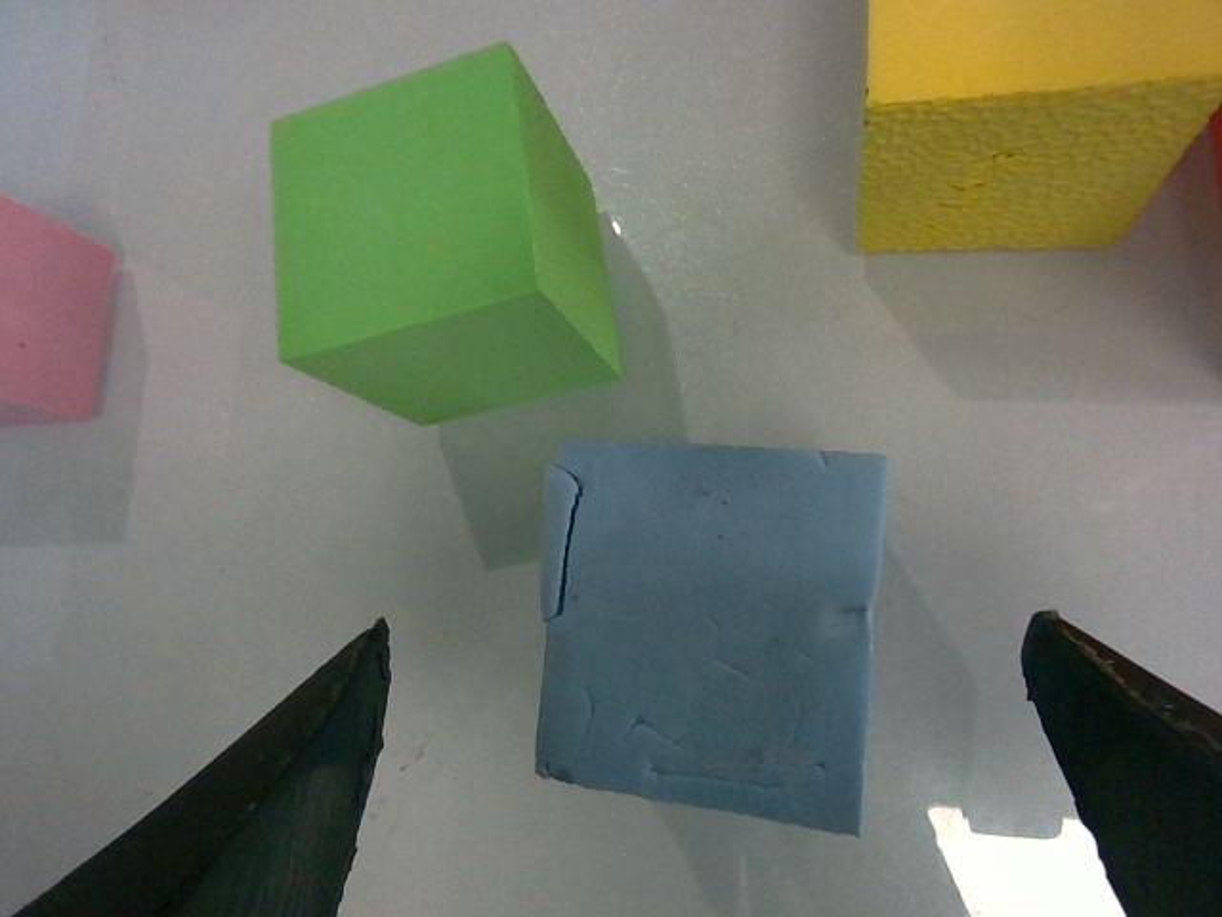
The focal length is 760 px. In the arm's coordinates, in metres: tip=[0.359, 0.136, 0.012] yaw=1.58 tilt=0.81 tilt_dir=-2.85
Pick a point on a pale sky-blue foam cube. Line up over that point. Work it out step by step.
Pale sky-blue foam cube: pixel (711, 633)
Going straight down, the gripper lands at: (704, 642)
Error right in the picture ≈ 0.001 m
Error up in the picture ≈ 0.002 m
Picture right, in the arm's axes = (cos(yaw), sin(yaw)) = (cos(1.58), sin(1.58)) = (-0.009, 1.000)
Picture up, in the arm's axes = (-sin(yaw), cos(yaw)) = (-1.000, -0.009)
Move = error right × picture right + error up × picture up = 0.001 × (-0.009, 1.000) + 0.002 × (-1.000, -0.009) = (-0.002, 0.001) m
Goal = tip + move = (0.359, 0.136) + (-0.002, 0.001) = (0.357, 0.137) m
Length of the move = √((-0.002)² + 0.001²) = 0.002 m
Already lined up (within 0.02 m)? 0.002 < 0.02, so yes
